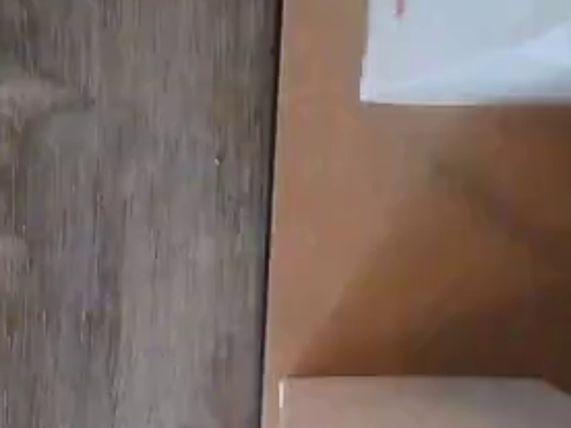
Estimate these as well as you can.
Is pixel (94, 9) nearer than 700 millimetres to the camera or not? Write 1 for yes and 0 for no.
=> 1
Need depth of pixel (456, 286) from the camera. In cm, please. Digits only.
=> 30.7
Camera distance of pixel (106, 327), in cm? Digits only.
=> 37.2
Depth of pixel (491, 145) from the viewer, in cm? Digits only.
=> 30.6
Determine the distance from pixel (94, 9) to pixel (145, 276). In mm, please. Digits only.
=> 79
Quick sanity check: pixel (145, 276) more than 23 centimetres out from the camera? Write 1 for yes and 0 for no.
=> 1
